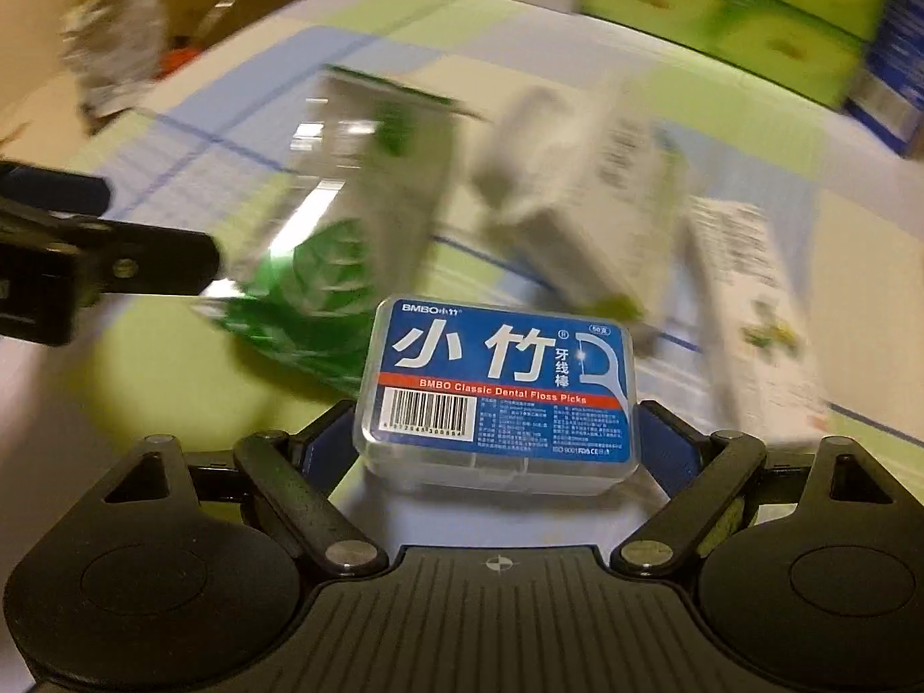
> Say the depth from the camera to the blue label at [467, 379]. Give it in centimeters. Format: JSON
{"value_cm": 13.0}
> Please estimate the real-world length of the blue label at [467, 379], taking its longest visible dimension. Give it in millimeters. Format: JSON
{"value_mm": 67}
